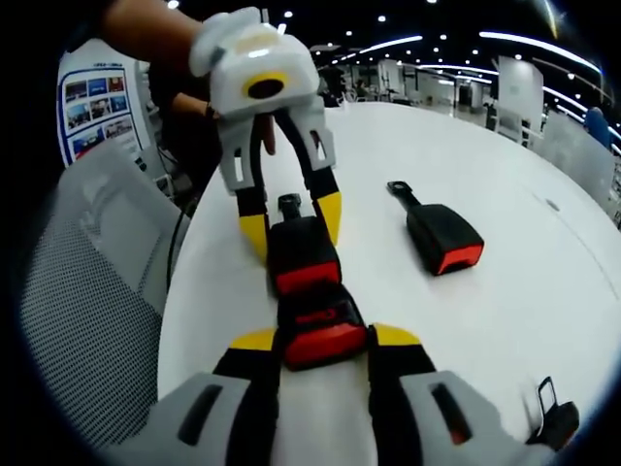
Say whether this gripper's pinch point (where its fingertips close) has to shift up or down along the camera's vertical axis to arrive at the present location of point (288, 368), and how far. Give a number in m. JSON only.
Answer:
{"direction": "down", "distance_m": 0.020}

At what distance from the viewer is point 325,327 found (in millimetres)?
105

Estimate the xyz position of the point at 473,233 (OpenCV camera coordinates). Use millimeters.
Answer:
(129, -5, 134)

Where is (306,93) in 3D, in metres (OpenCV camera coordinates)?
(-0.007, -0.088, 0.102)

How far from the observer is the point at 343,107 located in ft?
3.445

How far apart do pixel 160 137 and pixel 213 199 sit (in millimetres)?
995

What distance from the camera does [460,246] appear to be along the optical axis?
12.8cm

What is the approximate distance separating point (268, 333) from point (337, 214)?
0.373 ft

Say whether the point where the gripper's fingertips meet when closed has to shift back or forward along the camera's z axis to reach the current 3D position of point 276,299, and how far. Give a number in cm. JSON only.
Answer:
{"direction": "forward", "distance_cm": 2.6}

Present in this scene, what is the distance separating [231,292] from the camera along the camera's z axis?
0.527 feet

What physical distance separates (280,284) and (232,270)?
7.4 cm

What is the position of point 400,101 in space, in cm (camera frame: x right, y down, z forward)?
(211.8, -353.0, 408.8)

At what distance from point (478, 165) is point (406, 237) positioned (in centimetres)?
32.1

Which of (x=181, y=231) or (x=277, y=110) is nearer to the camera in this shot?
(x=277, y=110)

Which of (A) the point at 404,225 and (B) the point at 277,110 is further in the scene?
(A) the point at 404,225

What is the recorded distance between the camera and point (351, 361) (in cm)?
11.0

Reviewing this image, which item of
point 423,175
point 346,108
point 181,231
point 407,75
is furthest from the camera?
point 407,75

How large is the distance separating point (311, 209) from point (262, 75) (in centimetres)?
16.7

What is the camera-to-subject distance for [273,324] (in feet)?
0.445

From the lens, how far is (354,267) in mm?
166

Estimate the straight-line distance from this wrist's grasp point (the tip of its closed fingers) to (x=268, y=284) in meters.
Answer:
0.063

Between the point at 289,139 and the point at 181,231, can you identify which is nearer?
the point at 289,139

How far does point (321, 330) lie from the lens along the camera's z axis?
4.09 inches

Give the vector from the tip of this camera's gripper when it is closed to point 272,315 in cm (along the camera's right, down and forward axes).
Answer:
(-3.8, -0.6, 1.6)

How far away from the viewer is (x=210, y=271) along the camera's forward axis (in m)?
0.182

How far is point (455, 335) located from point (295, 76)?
0.193 metres

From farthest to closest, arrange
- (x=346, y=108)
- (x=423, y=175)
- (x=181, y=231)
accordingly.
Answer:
(x=346, y=108), (x=423, y=175), (x=181, y=231)
